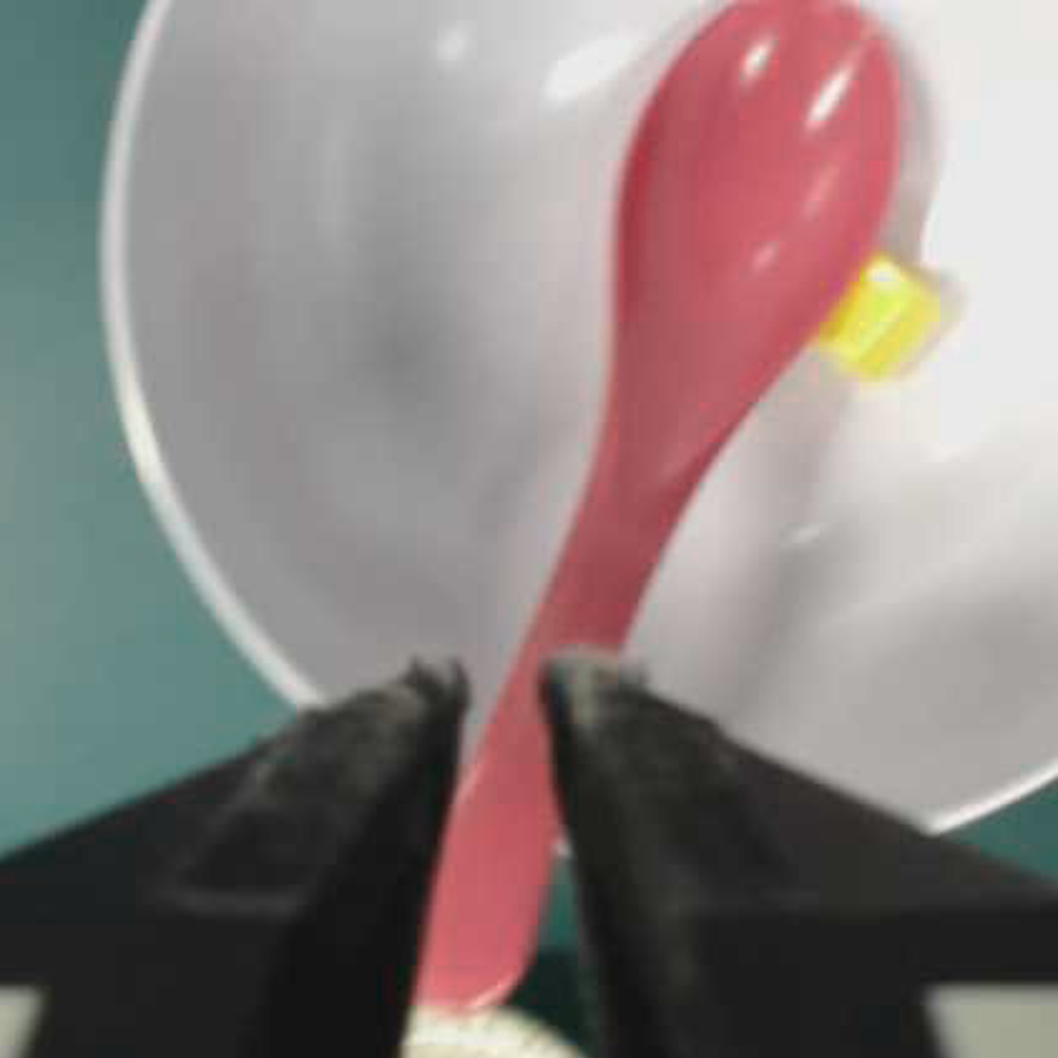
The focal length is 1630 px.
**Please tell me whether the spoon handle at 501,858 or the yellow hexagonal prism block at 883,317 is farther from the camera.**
the yellow hexagonal prism block

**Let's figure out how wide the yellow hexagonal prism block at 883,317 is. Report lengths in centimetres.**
1.4 centimetres

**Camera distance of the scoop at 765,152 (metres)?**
0.241 metres

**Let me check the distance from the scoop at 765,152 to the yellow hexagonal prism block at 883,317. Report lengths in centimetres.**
3.0 centimetres

